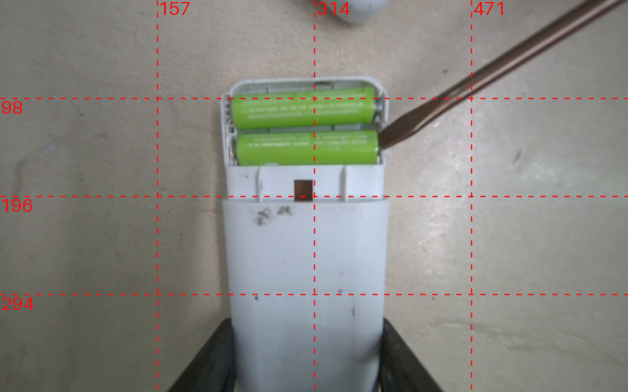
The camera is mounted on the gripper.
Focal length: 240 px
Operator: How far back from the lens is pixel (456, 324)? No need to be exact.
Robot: 10 cm
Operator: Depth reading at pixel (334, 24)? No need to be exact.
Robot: 8 cm
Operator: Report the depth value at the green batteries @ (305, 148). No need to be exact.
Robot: 7 cm
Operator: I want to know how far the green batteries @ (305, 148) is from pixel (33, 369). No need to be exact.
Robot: 16 cm
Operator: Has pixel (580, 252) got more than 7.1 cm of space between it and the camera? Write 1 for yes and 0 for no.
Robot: 1
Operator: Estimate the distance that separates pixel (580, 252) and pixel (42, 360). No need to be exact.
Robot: 22 cm
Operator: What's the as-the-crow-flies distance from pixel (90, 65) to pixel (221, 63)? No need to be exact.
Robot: 5 cm
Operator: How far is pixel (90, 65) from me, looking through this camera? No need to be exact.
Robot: 8 cm
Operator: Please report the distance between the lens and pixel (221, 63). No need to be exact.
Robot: 8 cm
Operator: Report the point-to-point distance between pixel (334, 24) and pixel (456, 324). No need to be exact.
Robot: 11 cm
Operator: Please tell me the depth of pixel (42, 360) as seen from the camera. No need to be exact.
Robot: 10 cm
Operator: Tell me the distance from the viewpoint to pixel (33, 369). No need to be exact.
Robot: 10 cm
